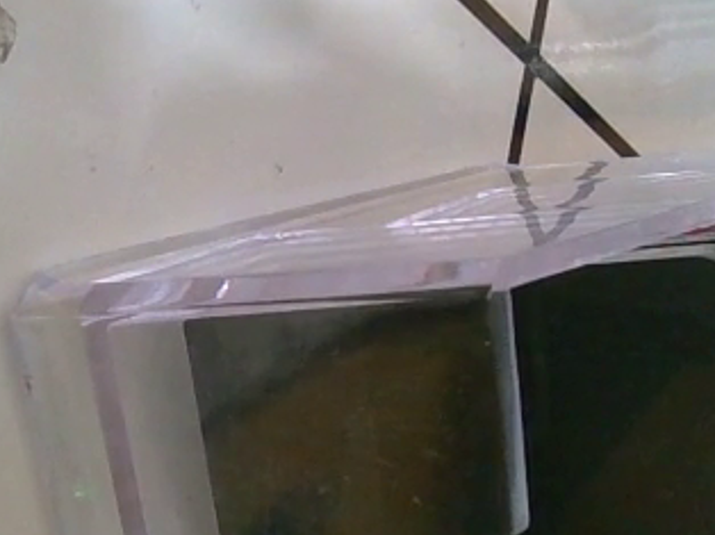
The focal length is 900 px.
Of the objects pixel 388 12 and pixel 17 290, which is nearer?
pixel 17 290

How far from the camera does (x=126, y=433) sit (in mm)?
93

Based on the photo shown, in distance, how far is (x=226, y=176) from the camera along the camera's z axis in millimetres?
112

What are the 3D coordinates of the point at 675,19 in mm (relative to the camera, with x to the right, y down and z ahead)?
(72, -56, 219)

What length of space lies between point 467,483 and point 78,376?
4.2 cm

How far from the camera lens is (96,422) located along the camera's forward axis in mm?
94

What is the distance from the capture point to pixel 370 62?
13.4 centimetres

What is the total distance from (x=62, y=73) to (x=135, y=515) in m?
0.048

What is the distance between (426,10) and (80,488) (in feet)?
0.296

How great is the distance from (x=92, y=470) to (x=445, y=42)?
8.9 cm

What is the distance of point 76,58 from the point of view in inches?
3.77

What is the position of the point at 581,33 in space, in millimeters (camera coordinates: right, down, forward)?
(43, -45, 185)

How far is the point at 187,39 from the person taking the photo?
10.8 centimetres

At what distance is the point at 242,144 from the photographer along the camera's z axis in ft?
0.375

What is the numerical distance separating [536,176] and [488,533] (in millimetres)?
88

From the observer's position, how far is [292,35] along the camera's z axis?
122mm

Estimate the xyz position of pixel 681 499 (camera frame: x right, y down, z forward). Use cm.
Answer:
(3.2, 2.3, 8.9)

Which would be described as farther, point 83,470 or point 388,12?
point 388,12

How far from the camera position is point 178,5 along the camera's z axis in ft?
0.350
